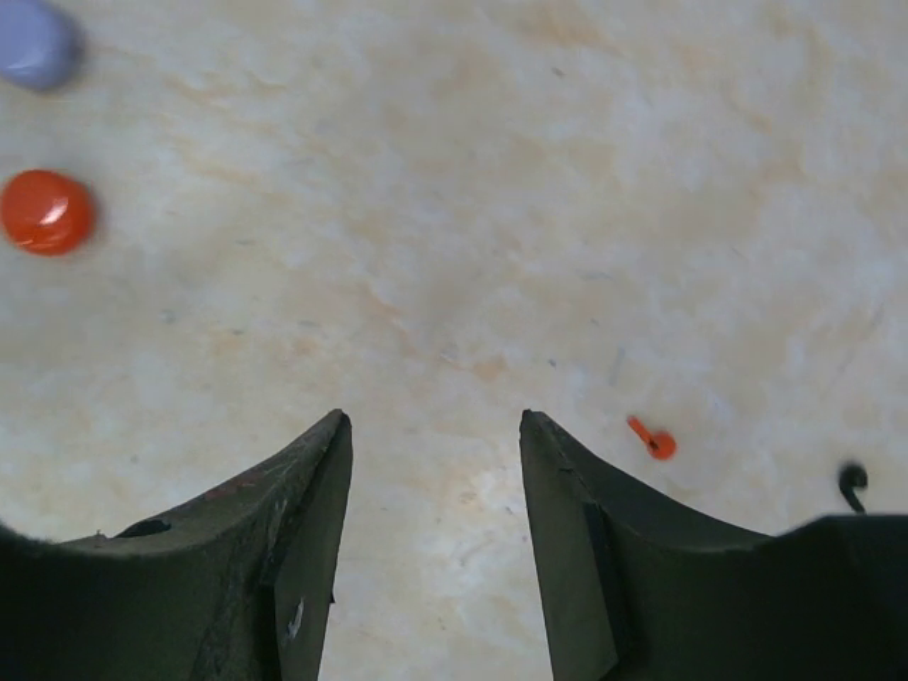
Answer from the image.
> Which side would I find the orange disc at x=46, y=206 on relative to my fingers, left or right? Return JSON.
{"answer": "left"}
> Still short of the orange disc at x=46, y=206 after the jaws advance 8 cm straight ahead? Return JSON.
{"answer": true}
